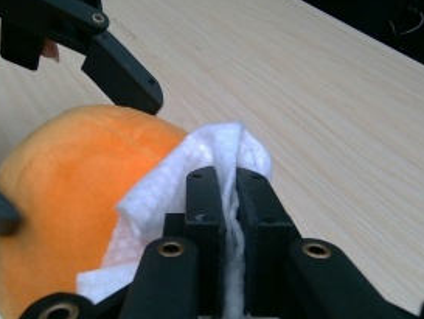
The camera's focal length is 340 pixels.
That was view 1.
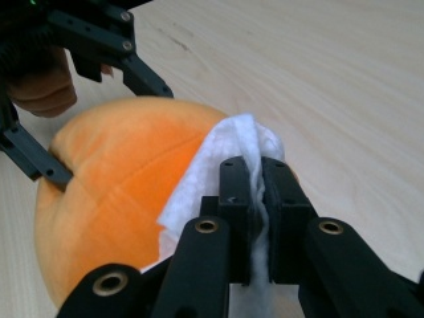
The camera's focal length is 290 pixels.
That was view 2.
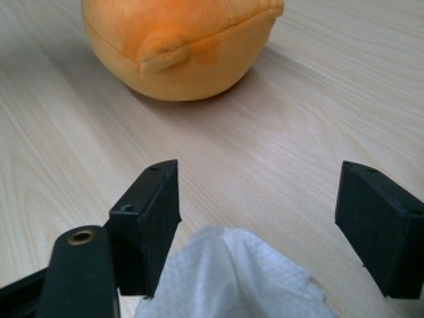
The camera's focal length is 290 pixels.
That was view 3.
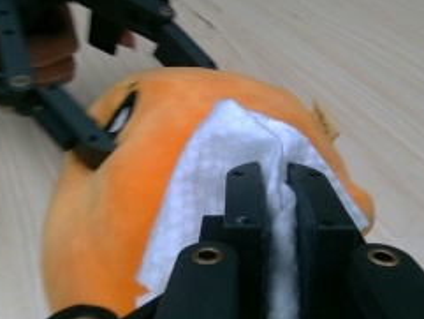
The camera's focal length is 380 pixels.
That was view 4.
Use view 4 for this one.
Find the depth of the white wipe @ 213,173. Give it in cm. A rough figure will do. 10
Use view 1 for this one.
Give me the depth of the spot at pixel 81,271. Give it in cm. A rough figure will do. 9
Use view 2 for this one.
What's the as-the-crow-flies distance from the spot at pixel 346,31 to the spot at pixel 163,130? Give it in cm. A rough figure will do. 33
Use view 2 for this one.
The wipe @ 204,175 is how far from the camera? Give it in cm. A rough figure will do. 10
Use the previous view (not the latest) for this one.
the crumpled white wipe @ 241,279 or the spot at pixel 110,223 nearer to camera spot at pixel 110,223
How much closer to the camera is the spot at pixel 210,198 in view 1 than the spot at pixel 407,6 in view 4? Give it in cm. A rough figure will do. 30
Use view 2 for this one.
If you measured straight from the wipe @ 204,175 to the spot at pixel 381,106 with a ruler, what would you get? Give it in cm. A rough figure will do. 22
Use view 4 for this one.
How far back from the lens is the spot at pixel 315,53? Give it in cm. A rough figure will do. 33
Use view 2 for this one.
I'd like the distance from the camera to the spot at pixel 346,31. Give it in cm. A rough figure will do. 34
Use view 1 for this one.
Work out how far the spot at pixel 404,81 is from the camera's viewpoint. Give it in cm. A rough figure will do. 43
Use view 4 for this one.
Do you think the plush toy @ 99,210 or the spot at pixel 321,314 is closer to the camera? spot at pixel 321,314
